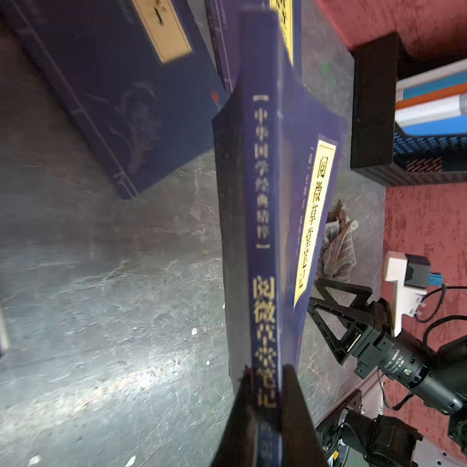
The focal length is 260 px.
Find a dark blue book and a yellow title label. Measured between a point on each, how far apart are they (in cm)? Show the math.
Dark blue book: pixel (271, 234), depth ≈ 6.5 cm
Yellow title label: pixel (160, 34), depth ≈ 22.7 cm
Difference in the image plane ≈ 18.6 cm
Depth difference = 22.7 - 6.5 = 16.2 cm
Total distance = √(difference in the image plane² + depth difference²) = √(18.6² + 16.2²) = 24.7 cm
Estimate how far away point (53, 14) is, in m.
0.183
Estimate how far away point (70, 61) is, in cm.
19.2
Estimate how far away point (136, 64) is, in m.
0.222
